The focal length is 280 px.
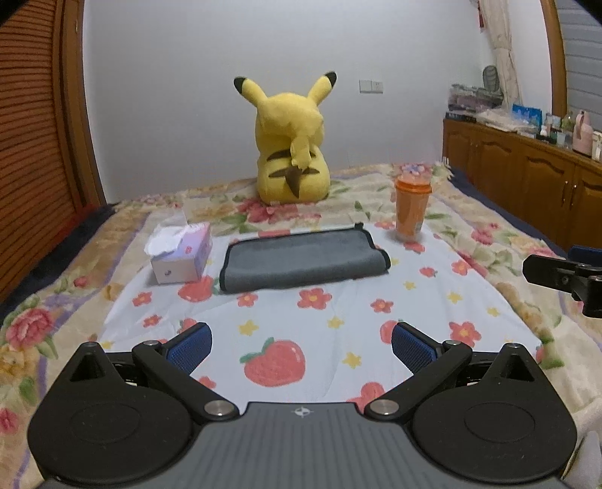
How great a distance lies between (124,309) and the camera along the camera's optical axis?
1.400 ft

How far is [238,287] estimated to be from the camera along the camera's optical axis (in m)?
0.46

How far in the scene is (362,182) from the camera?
101.8 cm

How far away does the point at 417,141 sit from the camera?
5.987 feet

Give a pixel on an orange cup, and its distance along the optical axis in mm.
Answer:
[411,208], 556 mm

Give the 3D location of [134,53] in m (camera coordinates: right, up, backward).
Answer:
(-1.130, 1.371, -1.197)

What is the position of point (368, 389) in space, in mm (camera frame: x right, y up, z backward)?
(74, -149, -297)

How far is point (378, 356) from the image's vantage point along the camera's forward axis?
0.34m

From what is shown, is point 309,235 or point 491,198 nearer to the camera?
point 309,235

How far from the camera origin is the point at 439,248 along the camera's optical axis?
574mm

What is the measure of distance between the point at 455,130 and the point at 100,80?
254.2cm

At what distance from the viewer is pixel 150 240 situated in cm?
48.8

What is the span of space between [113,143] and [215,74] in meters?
0.85

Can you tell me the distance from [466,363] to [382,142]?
199.6cm

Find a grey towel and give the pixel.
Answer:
(302, 261)

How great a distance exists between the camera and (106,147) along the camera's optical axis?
148.9 centimetres

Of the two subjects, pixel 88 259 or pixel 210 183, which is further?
pixel 210 183

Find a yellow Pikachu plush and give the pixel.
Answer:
[291,151]

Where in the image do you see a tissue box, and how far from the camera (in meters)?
(183, 253), 0.480 meters

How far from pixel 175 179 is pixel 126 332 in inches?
64.14

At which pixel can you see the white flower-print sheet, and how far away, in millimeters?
(312, 323), 398 millimeters
